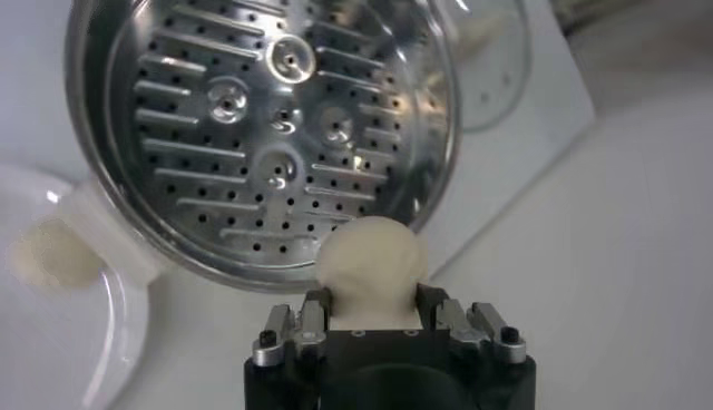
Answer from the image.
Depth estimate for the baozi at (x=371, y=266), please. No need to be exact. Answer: ~23 centimeters
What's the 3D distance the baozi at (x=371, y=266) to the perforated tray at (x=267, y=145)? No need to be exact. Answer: ~17 centimeters
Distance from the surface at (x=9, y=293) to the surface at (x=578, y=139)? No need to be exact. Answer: ~87 centimeters
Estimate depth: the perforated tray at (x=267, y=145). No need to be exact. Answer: ~34 centimeters
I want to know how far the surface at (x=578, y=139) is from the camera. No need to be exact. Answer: ~69 centimeters
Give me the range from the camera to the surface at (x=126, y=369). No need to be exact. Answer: ~41 centimeters
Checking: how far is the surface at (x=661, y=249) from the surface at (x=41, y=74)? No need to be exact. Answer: ~75 centimeters
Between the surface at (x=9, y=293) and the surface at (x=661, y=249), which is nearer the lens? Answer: the surface at (x=9, y=293)
